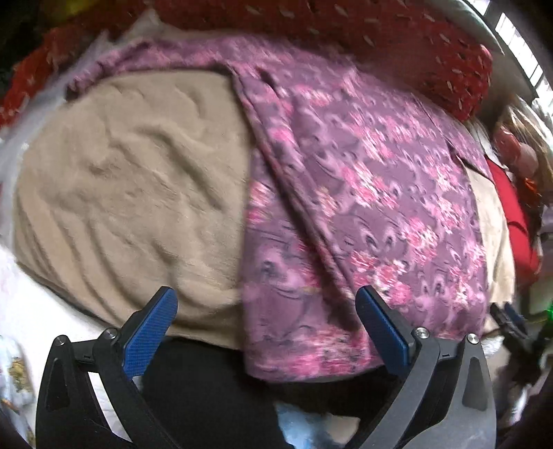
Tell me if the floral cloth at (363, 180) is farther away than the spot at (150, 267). Yes.
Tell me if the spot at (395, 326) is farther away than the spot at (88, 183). No.
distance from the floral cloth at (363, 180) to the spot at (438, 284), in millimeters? 142 millimeters or so.
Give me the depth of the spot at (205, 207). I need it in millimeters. The spot at (205, 207) sits about 166 millimeters away.
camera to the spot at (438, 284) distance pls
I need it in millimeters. Roughly 169 millimeters from the viewpoint.
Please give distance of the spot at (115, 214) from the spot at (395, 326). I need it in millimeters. Looks like 212 millimeters.
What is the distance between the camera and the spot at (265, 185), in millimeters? I'd say 171 millimeters.
